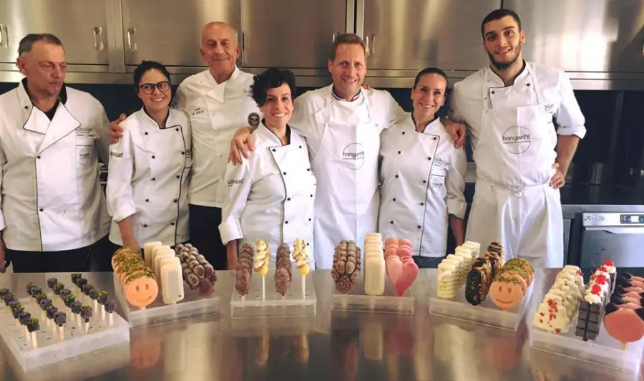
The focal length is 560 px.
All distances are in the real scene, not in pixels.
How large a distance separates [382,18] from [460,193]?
0.96 meters

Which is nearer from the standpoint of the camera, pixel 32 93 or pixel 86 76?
pixel 32 93

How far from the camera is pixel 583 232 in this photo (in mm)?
2510

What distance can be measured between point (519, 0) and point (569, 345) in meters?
1.97

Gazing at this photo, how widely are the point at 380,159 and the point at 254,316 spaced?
3.45 ft

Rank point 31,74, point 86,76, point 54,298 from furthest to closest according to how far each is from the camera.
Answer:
point 86,76 → point 31,74 → point 54,298

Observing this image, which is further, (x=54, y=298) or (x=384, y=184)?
(x=384, y=184)

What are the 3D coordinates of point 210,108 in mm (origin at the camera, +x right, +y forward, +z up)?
(-438, 2180, 320)

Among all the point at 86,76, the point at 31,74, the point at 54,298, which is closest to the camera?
the point at 54,298

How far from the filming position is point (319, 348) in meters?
1.16

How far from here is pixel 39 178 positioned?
1990 millimetres

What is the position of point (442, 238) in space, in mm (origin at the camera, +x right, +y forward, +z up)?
(470, 2174, -188)

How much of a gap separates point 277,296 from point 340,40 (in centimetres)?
105

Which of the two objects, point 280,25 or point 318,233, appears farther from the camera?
point 280,25

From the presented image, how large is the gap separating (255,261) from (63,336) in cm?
45

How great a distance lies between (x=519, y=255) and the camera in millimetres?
2234

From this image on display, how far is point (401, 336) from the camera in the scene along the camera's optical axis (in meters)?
1.22

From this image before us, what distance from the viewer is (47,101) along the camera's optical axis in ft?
6.57

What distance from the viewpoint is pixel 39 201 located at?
2021 millimetres

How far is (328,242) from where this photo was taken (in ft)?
7.14

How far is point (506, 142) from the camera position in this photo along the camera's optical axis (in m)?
2.10

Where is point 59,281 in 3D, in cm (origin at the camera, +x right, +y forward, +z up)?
(-67, 142, -23)

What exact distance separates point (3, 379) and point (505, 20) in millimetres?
1857
